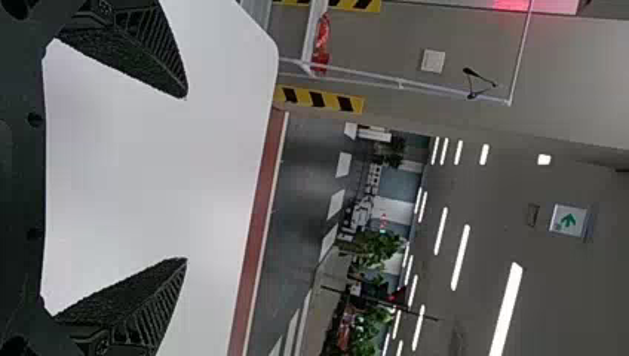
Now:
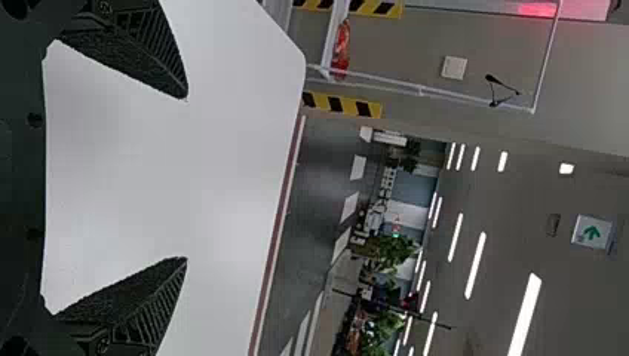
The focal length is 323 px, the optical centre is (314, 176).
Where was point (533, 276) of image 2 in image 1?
[515, 265]
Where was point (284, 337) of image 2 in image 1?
[272, 337]
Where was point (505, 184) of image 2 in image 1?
[486, 177]
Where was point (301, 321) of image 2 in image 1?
[290, 319]
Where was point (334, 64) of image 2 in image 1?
[314, 58]
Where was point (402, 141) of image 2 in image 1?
[387, 137]
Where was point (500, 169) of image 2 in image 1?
[482, 162]
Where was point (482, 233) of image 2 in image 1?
[466, 226]
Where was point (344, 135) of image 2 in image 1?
[329, 132]
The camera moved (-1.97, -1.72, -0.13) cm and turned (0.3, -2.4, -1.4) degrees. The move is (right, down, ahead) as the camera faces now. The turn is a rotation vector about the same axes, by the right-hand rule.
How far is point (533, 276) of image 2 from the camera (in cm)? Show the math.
Same point in image 1: (515, 265)
Lens distortion: small
With the camera's turn undone = (515, 265) rotated by (-0.3, 2.4, 1.4) degrees = (532, 275)
Disparity in x = 532 - 533 = -1 px, too small to triangulate
Depth ~ 354.6 cm
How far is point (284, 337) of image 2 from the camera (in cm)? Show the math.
Same point in image 1: (272, 337)
Lens distortion: small
With the camera's turn undone = (272, 337) rotated by (-0.3, 2.4, 1.4) degrees = (282, 337)
Disparity in x = 282 - 284 = -2 px, too small to triangulate
Depth ~ 438.4 cm
